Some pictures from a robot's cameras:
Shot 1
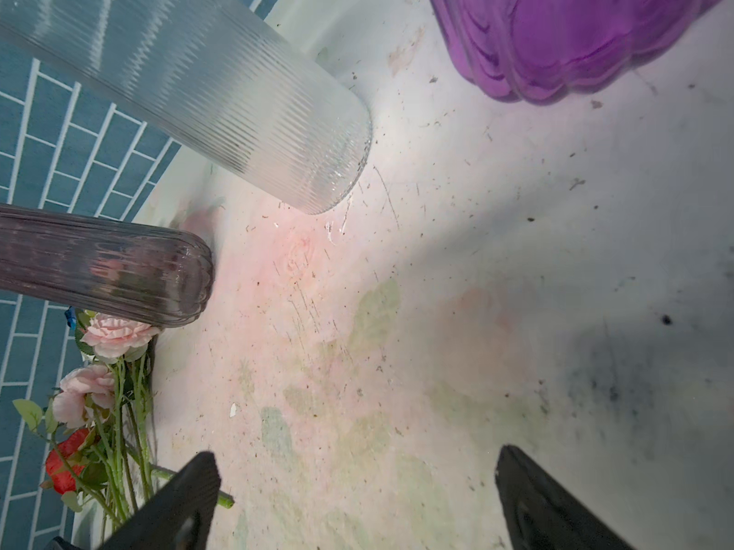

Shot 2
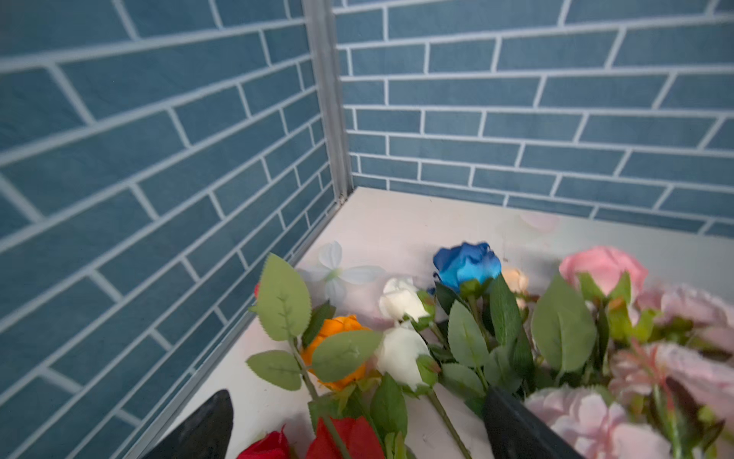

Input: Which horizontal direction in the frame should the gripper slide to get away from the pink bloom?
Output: left
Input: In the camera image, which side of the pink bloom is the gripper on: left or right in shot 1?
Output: right
